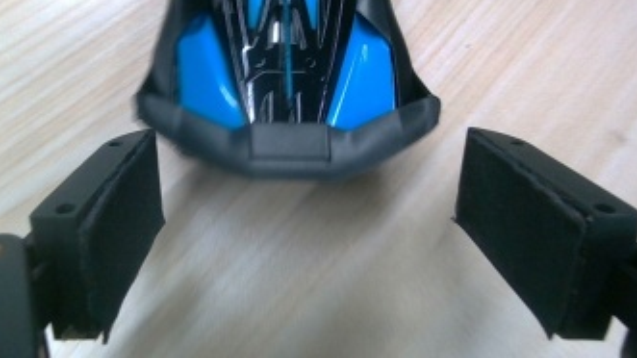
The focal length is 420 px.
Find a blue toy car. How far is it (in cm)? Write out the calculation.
Position in the image: (283, 93)
Edge pixels: (160, 37), (401, 37)
Size in pixels = 401 - 160 = 241 px
Physical size ≈ 6.2 cm
Distance from the camera = focal length * physical size / size in pixels = 420 * 6.2 / 241 = 10.8 cm
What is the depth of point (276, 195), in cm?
11.9
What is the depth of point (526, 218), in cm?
7.2
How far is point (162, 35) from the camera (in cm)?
10.6
